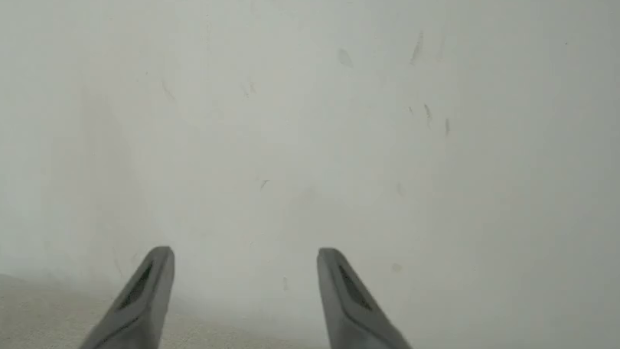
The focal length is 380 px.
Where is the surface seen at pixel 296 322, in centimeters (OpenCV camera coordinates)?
(-1.6, 17.9, 44.9)

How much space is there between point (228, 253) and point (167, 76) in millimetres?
216

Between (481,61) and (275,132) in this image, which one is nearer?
(481,61)

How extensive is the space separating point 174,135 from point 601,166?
39.5 centimetres

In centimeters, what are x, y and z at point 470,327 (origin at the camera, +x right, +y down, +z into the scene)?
(16.0, 15.4, 39.7)

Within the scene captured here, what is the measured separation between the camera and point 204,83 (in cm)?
39.7

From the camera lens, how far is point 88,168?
46.7 centimetres

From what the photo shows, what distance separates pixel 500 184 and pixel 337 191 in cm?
14.2

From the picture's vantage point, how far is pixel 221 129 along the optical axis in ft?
1.33

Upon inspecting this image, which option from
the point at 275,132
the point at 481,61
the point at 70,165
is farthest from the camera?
the point at 70,165

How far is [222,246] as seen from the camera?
446mm

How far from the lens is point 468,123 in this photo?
0.35 metres

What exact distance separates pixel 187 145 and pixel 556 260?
37.5 cm

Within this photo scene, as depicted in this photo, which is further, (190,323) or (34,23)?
(34,23)

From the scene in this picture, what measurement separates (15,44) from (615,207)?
2.166ft

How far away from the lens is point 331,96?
0.37m

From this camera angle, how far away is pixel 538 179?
1.142 ft

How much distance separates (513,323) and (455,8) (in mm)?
291

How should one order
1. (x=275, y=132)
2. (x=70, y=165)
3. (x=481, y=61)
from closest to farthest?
(x=481, y=61)
(x=275, y=132)
(x=70, y=165)

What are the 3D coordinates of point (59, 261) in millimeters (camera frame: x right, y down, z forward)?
(-394, 135, 532)

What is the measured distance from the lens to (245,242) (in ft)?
1.43

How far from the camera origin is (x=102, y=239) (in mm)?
495

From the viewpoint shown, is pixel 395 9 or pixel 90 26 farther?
pixel 90 26
